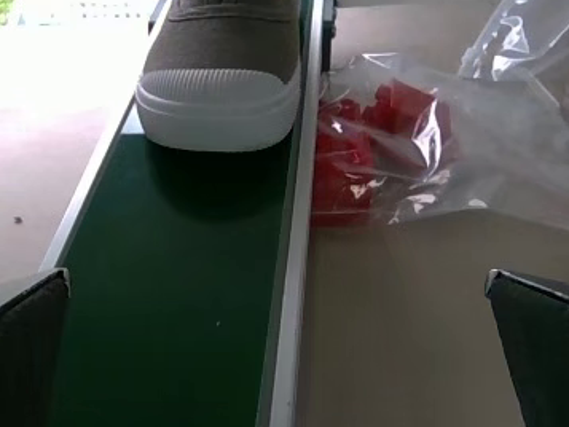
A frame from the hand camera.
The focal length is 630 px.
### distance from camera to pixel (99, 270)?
0.205 meters

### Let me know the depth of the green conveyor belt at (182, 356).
0.178 meters

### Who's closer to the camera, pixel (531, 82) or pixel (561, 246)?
pixel (561, 246)

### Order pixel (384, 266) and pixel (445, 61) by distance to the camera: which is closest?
pixel (384, 266)

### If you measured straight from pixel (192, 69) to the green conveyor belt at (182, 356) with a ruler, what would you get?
0.123 meters

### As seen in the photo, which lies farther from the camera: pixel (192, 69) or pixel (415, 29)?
pixel (415, 29)

